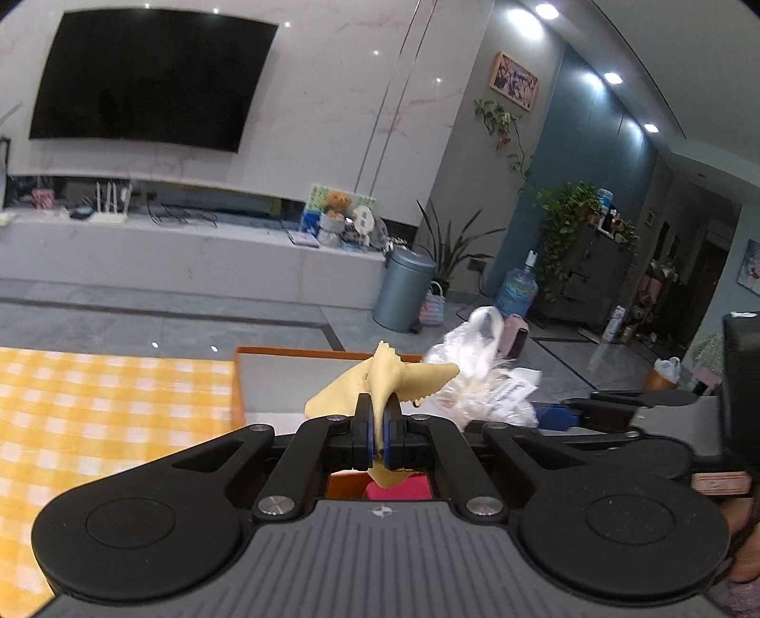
The longest measurement of the grey bin seen at (410, 271) is around 43.8 cm.
Between the yellow checked cloth seen at (138, 419) and the grey bin seen at (410, 271), the more distant from the lens is the grey bin.
In reality, the grey bin seen at (410, 271) is 23.7 cm wide.
distance from the yellow checked cloth seen at (138, 419) to the grey bin seen at (410, 271) is roughly 154.6 cm
